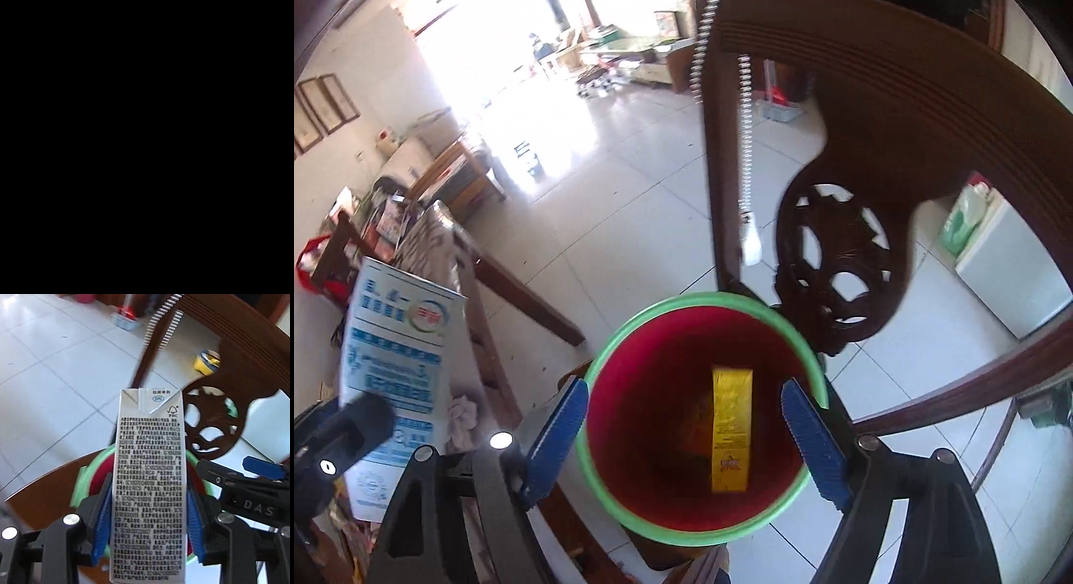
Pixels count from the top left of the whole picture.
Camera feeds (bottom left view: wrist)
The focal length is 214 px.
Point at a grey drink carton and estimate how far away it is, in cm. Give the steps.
Position in the image: (150, 484)
Edge pixels: (112, 486), (186, 488)
Span in pixels = sqrt((186 - 112)^2 + (488 - 486)^2) = 74 px
True span ≈ 3.6 cm
Distance = focal length * true span / span in pixels = 214 * 3.6 / 74 = 10.4 cm
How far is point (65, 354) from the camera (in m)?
1.427
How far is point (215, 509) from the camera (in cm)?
8.6
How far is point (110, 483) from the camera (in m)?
0.103
